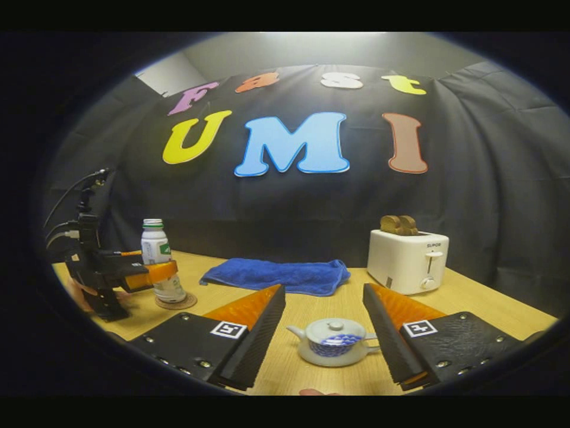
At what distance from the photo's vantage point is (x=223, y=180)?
615 millimetres

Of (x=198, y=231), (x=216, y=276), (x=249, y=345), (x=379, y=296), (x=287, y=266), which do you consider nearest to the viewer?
(x=249, y=345)

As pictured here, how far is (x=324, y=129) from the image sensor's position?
522 mm

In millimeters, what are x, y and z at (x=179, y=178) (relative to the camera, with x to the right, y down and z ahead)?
(-464, -181, 652)

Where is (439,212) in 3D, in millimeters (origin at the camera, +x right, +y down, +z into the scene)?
(520, -21, 441)

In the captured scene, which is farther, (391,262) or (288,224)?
(288,224)

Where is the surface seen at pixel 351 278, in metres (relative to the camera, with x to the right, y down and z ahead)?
(0.188, 0.210, 0.462)

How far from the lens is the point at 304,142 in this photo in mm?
537

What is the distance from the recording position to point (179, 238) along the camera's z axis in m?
0.674

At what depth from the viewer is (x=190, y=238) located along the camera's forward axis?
0.664 metres

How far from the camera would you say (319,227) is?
544mm

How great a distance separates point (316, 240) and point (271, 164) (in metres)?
0.311

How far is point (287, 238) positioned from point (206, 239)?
326 millimetres

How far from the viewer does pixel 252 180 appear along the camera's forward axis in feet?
1.916

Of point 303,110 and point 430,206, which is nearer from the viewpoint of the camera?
point 430,206

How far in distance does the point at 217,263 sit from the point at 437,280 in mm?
676

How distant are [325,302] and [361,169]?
0.437m

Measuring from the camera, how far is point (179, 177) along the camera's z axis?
652 millimetres

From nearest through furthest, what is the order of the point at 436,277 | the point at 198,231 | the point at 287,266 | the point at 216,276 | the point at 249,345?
the point at 249,345, the point at 436,277, the point at 216,276, the point at 287,266, the point at 198,231

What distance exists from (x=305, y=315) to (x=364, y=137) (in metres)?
0.590

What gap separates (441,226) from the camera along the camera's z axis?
0.432 meters

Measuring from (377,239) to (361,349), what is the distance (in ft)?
1.175

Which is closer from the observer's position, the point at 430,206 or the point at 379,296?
the point at 379,296
